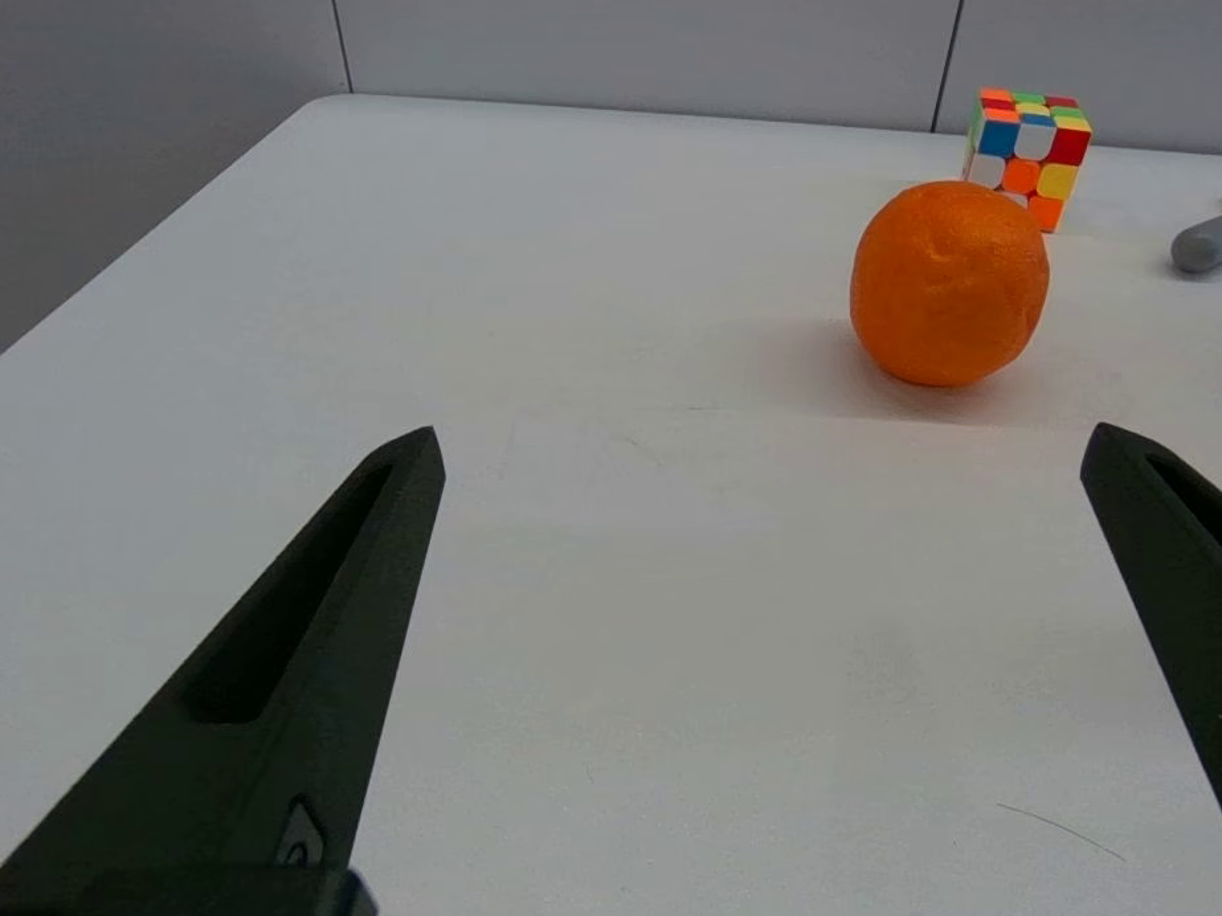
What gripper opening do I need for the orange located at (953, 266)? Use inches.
2.8 inches.
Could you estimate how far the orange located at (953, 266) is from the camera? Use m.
0.303 metres.
